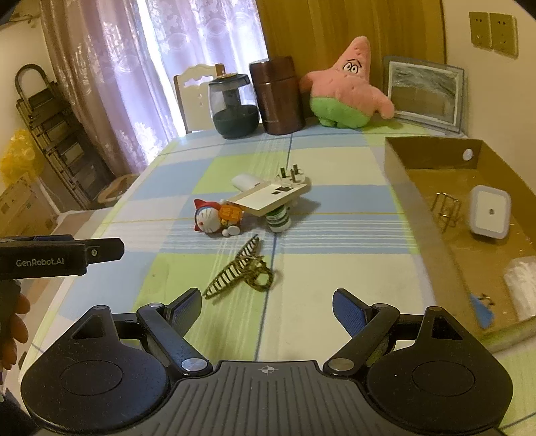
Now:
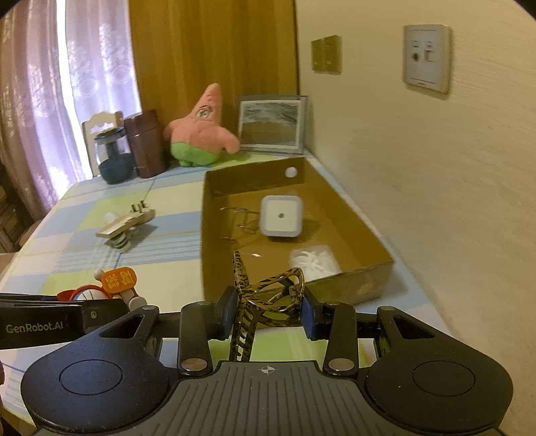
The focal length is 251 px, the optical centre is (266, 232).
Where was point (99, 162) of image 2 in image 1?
[212, 113]
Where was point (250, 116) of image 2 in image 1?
[401, 79]
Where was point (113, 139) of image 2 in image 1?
[233, 86]
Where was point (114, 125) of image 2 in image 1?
[214, 78]
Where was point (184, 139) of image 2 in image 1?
[332, 94]
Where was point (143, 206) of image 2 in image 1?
[296, 172]
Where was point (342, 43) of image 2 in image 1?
[518, 26]
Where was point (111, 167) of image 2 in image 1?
[230, 119]
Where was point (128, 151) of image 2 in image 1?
[252, 102]
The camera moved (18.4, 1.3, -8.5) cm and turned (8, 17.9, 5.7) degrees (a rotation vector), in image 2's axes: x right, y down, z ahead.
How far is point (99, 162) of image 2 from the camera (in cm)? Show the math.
Match in image 1: (212, 113)
Lens distortion: too large to triangulate
Estimated depth ≈ 65.5 cm
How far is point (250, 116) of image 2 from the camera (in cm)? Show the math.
Match in image 1: (401, 79)
Lens distortion: too large to triangulate
Estimated depth ≈ 69.9 cm
